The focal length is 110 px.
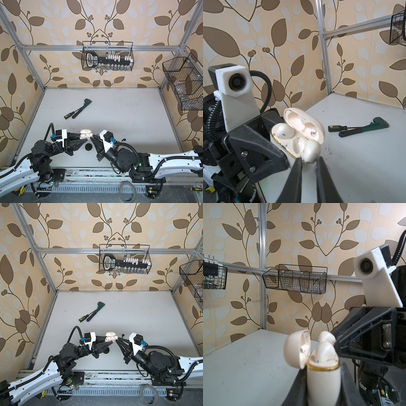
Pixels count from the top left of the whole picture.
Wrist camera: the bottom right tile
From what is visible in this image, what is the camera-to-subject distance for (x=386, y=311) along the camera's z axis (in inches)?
4.69

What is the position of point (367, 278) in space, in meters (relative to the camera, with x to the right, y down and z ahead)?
(0.092, -0.035, 0.151)

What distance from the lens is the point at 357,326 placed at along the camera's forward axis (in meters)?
0.117

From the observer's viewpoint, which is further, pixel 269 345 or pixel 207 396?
pixel 269 345

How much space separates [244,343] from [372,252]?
2.624 feet

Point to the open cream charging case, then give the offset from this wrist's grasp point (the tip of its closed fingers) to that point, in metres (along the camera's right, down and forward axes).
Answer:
(323, 384), offset (-0.005, -0.008, -0.029)

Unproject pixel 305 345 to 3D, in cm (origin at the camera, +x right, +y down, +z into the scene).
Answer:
(0.2, 2.9, 8.7)

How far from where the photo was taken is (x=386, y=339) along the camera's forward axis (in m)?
0.121

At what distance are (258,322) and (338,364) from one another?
96.8 centimetres

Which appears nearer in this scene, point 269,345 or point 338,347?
point 338,347

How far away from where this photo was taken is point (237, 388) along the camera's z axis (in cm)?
45.4

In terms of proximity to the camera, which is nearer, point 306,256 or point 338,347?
point 338,347

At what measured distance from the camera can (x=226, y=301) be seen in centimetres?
73.3

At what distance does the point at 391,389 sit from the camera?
395 mm

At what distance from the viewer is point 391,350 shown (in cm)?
11.8

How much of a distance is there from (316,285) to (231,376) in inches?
21.24

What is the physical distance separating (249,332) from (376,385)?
0.833 m

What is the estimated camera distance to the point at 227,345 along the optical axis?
0.726 metres
